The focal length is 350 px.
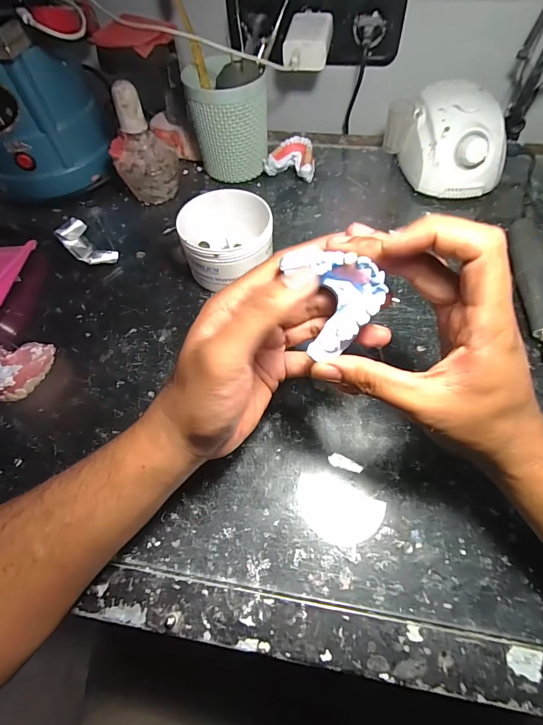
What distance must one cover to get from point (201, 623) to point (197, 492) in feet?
0.27

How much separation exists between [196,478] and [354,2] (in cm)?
57.2

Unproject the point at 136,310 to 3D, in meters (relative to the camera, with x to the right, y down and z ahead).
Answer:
(-0.139, -0.053, 0.370)

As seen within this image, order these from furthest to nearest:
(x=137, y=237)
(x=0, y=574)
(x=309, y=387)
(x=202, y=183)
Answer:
(x=202, y=183) → (x=137, y=237) → (x=309, y=387) → (x=0, y=574)

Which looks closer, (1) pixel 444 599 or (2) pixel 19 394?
(1) pixel 444 599

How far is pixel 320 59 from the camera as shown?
0.43 metres

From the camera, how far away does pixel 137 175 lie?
1.391ft

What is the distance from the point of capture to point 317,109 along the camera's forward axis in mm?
535

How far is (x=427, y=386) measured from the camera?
0.19m

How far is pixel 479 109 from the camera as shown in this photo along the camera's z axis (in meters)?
0.41

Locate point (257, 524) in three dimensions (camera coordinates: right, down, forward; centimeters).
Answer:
(-1.0, 11.9, 25.7)

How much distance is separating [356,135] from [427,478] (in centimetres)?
51.9

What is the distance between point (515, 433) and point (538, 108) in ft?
1.79

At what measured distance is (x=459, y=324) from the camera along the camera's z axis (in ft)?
0.59

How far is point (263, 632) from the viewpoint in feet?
0.73

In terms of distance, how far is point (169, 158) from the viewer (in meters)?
0.43

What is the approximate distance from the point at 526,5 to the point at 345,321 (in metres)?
0.52

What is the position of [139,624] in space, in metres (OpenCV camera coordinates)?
(-0.086, 0.172, 0.229)

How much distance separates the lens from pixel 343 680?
0.46 meters

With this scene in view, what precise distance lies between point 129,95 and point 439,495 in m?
0.49

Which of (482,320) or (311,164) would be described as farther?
(311,164)

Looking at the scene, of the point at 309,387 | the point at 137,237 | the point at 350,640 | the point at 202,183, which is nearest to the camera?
the point at 350,640

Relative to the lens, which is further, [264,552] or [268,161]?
[268,161]
